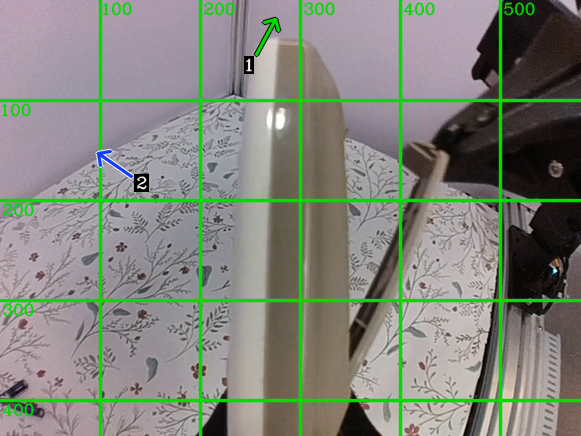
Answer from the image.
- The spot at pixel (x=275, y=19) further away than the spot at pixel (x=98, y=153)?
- yes
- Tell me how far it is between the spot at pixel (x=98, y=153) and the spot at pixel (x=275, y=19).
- roughly 50.4 cm
